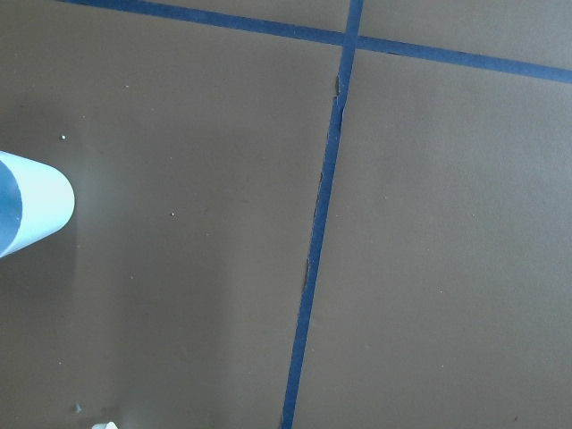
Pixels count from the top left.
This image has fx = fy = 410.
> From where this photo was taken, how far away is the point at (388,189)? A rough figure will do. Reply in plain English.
0.34 metres.
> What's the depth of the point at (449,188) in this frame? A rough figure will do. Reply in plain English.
Approximately 0.34 metres.
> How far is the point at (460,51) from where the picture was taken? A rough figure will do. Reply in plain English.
Its depth is about 0.33 metres.
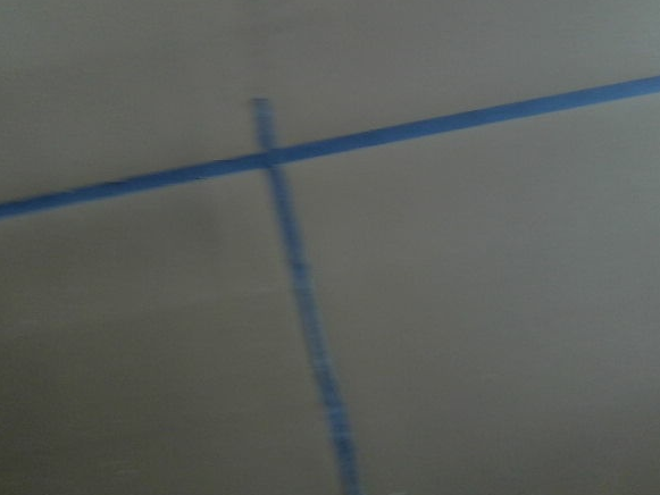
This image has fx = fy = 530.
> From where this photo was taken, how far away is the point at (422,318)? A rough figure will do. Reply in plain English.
0.34 metres.
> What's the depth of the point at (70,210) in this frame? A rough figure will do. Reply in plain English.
Approximately 0.35 metres.
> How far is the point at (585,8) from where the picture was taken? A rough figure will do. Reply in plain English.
Its depth is about 0.32 metres.
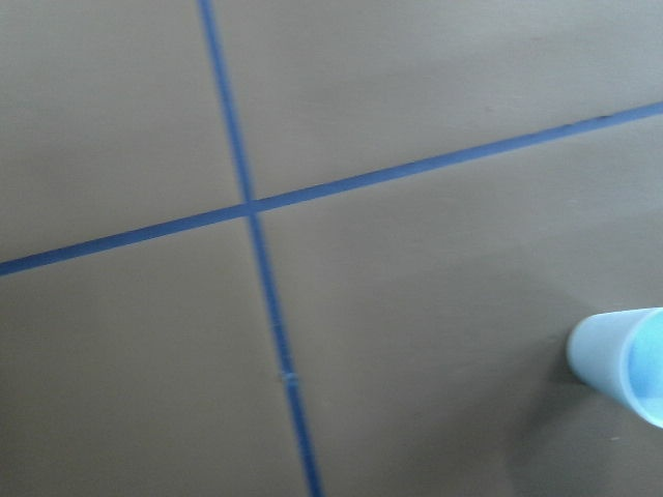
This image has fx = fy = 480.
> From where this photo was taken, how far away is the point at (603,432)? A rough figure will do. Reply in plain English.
0.37 metres.
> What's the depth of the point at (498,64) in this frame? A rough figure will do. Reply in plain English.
Approximately 0.40 metres.
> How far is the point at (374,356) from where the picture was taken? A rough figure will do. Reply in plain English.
Its depth is about 0.37 metres.
